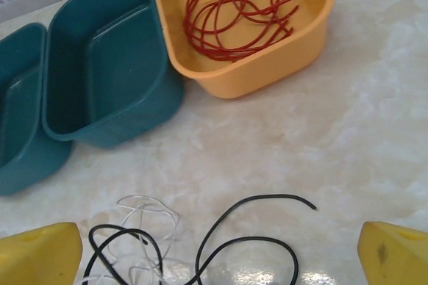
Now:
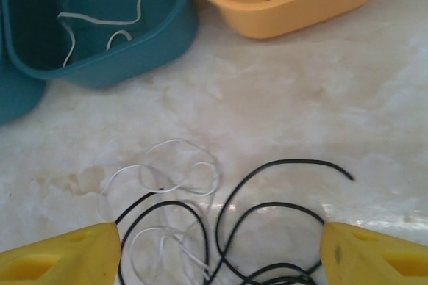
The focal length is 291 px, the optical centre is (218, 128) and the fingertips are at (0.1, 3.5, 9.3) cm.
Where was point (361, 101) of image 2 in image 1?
[314, 141]
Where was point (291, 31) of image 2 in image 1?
[255, 89]
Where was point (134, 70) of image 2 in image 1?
[134, 130]
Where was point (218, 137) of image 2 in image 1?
[199, 181]
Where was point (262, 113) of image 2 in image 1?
[234, 158]
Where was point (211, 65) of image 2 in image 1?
[194, 122]
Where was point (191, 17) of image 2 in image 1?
[176, 86]
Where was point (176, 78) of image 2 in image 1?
[167, 135]
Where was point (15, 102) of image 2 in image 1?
[45, 163]
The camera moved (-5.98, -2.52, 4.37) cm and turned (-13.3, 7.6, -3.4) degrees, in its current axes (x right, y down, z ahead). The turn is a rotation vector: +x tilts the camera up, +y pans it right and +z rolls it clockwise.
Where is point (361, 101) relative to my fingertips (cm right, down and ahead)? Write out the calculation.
In image 1: (314, 141)
Lens distortion: small
Without the rotation = (314, 141) rotated by (13.3, -7.6, 3.4) degrees = (275, 78)
Parallax in x = 275 - 361 = -86 px
Pixels from centre = 275 - 218 = 57 px
Depth = (focal length * move right - pixels from centre * move ahead) / parallax = (291 * (-5.98) - 57 * 4.37) / (-86) = (-1740.18 - 249.09) / (-86) = -1989.27 / (-86) = 23.1 cm
Right of the camera ~ 11.5 cm
Down from the camera ~ -2.1 cm
From the fingertips = (right, down, depth) - fingertips = (11.5, -2.1, 23.1) - (0.1, 3.5, 9.3) = (11.4, -5.6, 13.8) cm
Would the fingertips close on that exact spot? no
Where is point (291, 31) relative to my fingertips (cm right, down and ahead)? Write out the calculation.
In image 1: (255, 89)
Lens distortion: small
Without the rotation = (255, 89) rotated by (13.3, -7.6, 3.4) degrees = (222, 19)
Parallax in x = 222 - 291 = -69 px
Pixels from centre = 222 - 218 = 4 px
Depth = (focal length * move right - pixels from centre * move ahead) / parallax = (291 * (-5.98) - 4 * 4.37) / (-69) = (-1740.18 - 17.48) / (-69) = -1757.66 / (-69) = 25.5 cm
Right of the camera = (x - centre x) * depth / focal length = (291 - 218) * 25.5 / 291 = 6.4 cm
Down from the camera = (y - centre y) * depth / focal length = (31 - 128) * 25.5 / 291 = -8.5 cm
From the fingertips = (right, down, depth) - fingertips = (6.4, -8.5, 25.5) - (0.1, 3.5, 9.3) = (6.3, -12.0, 16.2) cm
Would the fingertips close on that exact spot? no
